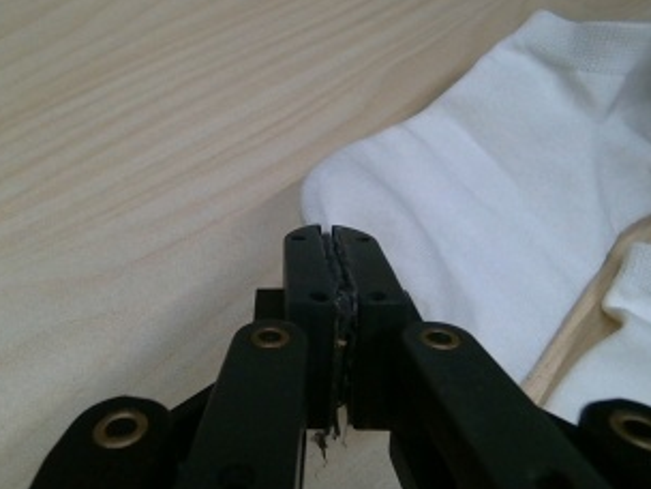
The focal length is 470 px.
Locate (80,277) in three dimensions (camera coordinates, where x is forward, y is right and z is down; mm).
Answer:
(130, -71, 10)

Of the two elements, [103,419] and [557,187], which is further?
[557,187]

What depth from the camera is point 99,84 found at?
16.4 centimetres

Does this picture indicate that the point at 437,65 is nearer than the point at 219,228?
No

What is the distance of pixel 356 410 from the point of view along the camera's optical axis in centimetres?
8.1

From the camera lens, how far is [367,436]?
0.125 m

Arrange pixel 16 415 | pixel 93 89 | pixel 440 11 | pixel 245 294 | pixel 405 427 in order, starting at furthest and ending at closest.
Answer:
pixel 440 11 > pixel 93 89 > pixel 245 294 > pixel 16 415 > pixel 405 427

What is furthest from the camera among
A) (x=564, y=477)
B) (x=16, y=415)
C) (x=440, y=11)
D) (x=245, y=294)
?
(x=440, y=11)

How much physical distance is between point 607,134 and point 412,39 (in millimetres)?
91

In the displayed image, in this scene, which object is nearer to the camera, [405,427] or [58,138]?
[405,427]

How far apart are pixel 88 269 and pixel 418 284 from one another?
0.313ft

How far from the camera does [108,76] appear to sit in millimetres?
167

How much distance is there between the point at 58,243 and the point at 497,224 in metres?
0.145

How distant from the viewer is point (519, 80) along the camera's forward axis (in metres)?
0.183

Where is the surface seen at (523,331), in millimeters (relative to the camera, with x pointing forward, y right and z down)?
(150, 61, 27)

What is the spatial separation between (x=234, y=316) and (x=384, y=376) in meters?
0.067

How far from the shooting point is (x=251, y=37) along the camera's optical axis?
19.4 cm

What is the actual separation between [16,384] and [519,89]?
19.3 centimetres

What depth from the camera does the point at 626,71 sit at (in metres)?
0.179

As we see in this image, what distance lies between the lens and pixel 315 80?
0.190 metres

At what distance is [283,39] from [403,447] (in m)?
0.174

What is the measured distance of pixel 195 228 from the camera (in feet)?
0.479

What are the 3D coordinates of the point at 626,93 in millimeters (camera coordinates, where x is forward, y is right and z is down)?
(181, 111, -56)
